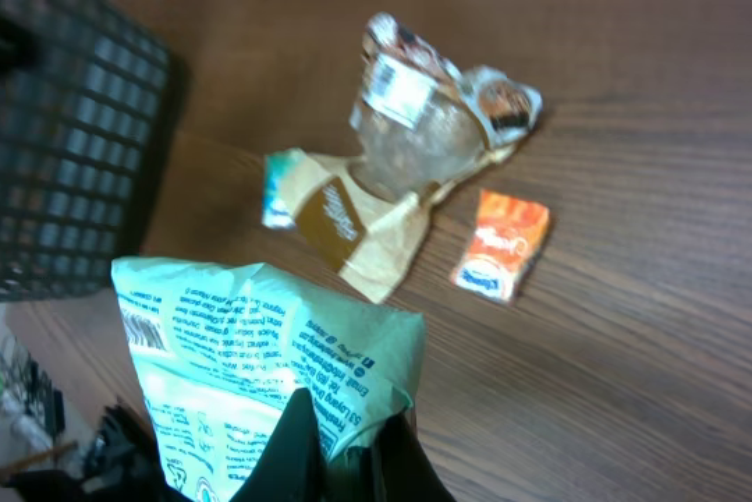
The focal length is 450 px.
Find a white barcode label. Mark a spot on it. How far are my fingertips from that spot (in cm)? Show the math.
Where the fingertips would meet: at (357, 415), depth: about 9.5 cm
White barcode label: at (400, 89), depth: about 34.7 cm
Ahead = object depth - fingertip depth = 34.7 - 9.5 = 25.2 cm
Right of the fingertips: about 3.3 cm
Down from the fingertips: about -15.7 cm
Straight-line distance = sqrt(ahead^2 + right^2 + down^2) = sqrt(25.2^2 + 3.3^2 + (-15.7)^2) = 29.9 cm
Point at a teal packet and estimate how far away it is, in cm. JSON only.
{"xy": [243, 335], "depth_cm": 10.9}
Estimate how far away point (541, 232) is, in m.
0.315
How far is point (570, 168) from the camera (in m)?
0.333
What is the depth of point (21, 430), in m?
2.689
